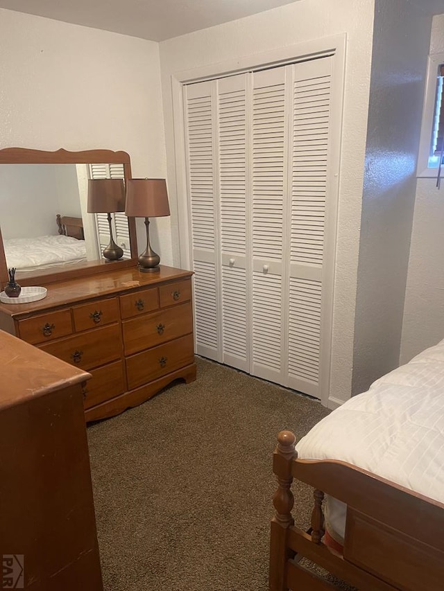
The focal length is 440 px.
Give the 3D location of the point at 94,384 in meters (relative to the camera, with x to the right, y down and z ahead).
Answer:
(-0.73, 0.51, 2.50)

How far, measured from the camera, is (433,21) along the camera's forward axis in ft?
8.40

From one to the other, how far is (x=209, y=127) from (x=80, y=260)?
1244 mm

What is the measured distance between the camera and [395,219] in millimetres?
2652

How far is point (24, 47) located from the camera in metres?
2.44

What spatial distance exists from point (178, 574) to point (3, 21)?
2812 mm

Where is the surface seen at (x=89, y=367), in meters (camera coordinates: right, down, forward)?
(-0.75, 0.41, 2.47)

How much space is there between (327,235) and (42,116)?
181 centimetres

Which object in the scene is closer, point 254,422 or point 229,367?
point 254,422

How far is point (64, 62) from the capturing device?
2617 millimetres

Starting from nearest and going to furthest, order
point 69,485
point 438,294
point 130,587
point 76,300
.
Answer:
point 69,485 < point 130,587 < point 76,300 < point 438,294

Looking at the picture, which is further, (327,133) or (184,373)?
(184,373)

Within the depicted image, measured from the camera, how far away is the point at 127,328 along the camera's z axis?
262cm

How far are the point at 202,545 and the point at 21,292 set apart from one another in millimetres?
1626

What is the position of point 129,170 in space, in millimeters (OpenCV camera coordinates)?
(-638, -865, 3002)

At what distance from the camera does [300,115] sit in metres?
2.48

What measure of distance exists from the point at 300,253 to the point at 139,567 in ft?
5.99

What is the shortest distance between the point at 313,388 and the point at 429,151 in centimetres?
166

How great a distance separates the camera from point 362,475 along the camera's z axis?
111cm

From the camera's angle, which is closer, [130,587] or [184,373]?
[130,587]

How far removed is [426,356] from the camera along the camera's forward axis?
75.1 inches

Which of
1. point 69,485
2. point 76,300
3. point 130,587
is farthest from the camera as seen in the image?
point 76,300

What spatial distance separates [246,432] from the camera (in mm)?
2467
